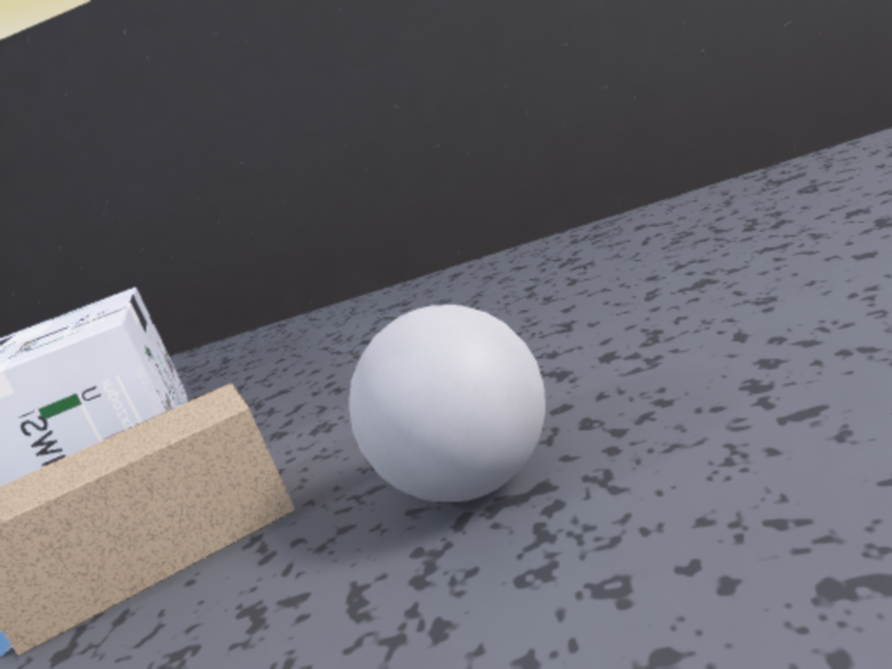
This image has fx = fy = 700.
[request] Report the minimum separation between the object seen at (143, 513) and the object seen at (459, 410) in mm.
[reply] Roughly 49 mm
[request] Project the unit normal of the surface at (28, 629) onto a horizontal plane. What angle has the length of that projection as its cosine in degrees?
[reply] Roughly 0°
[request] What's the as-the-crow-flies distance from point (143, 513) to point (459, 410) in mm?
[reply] Roughly 143 mm
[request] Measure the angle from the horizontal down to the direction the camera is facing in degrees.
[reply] Roughly 16°
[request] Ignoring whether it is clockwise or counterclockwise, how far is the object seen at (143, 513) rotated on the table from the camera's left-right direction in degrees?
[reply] Roughly 26°
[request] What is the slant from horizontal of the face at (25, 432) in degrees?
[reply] Roughly 90°
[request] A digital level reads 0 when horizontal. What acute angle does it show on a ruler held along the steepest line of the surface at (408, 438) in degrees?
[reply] Roughly 81°
